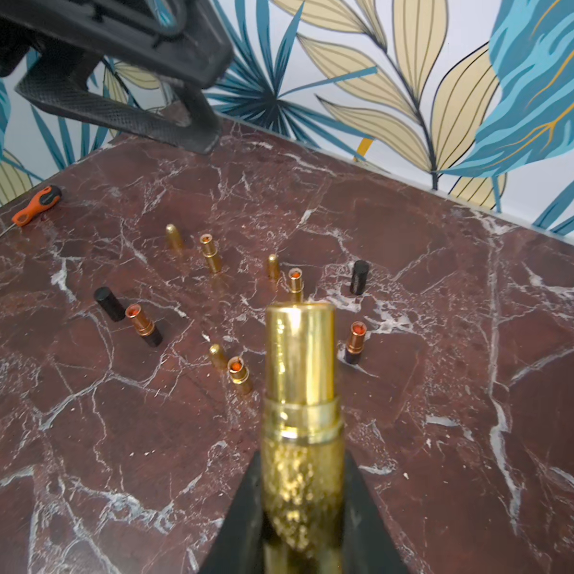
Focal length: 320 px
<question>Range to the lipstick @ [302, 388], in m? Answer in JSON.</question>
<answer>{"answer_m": 0.071}</answer>
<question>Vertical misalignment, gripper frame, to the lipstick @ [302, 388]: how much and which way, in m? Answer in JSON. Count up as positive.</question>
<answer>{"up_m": 0.037}</answer>
